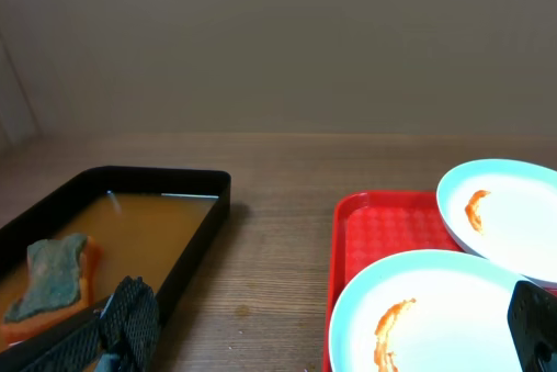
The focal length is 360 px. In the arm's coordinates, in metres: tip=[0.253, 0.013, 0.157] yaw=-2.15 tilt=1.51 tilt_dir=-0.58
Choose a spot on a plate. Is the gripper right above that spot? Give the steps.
Plate: pixel (553, 234)
Spot straight below the gripper: below the picture
Error right in the picture ~ 0.229 m
Error up in the picture ~ 0.223 m
Picture right, in the arm's axes = (cos(yaw), sin(yaw)) = (cos(-2.15), sin(-2.15)) = (-0.547, -0.837)
Picture up, in the arm's axes = (-sin(yaw), cos(yaw)) = (0.837, -0.547)
Move = error right * picture right + error up * picture up = 0.229 * (-0.547, -0.837) + 0.223 * (0.837, -0.547) = (0.061, -0.314) m
New position = tip + move = (0.253, 0.013) + (0.061, -0.314) = (0.314, -0.301) m
Length of the move = sqrt(0.061**2 + (-0.314)**2) = 0.320 m
Lined up (within 0.02 m)? 0.320 >= 0.02, so no
